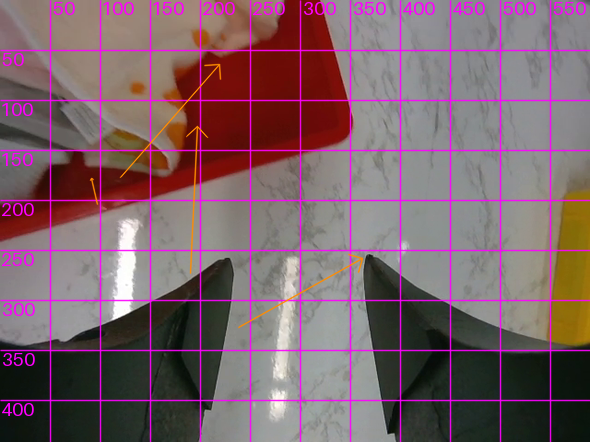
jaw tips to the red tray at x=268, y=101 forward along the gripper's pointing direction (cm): 26
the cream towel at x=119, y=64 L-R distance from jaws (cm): 13 left
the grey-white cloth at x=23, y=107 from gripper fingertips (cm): 25
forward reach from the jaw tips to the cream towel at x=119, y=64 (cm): 18
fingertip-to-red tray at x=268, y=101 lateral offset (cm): 3 left
